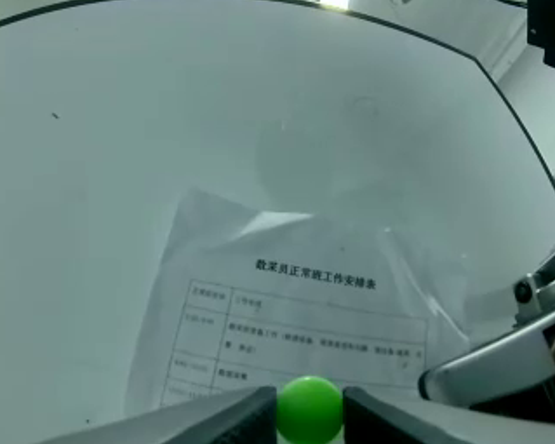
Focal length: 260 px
The distance between the lens and the small green ball seen at (312, 411) is 93 millimetres.
From the viewpoint of this photo, the surface at (378, 242) is 199 millimetres away.
Between the surface at (164, 269) and the surface at (235, 201), the one lying at greater depth is the surface at (235, 201).
The z-distance from the camera to the surface at (291, 343) is 154 millimetres.
